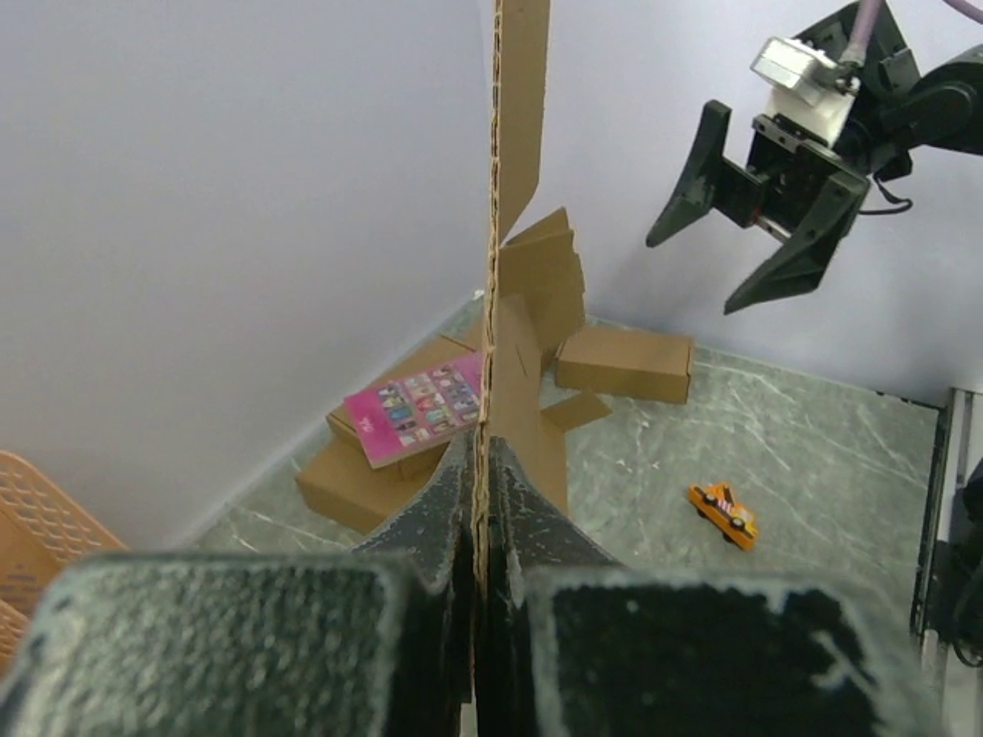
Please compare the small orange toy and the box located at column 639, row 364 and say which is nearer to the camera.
small orange toy
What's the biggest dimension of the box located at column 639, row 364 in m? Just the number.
0.179
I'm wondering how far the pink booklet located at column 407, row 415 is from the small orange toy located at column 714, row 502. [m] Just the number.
0.358
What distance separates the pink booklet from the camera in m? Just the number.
0.700
